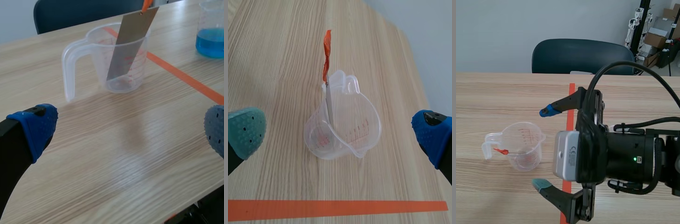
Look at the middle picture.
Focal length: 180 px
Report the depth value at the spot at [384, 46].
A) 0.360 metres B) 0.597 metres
B) 0.597 metres
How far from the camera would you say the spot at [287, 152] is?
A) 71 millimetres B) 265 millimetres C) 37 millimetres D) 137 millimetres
B) 265 millimetres
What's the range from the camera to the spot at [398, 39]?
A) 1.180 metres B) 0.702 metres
B) 0.702 metres
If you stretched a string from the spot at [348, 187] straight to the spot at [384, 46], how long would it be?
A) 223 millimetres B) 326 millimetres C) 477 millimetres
C) 477 millimetres
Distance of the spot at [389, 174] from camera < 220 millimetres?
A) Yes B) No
B) No
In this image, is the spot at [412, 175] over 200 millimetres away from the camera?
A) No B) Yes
B) Yes
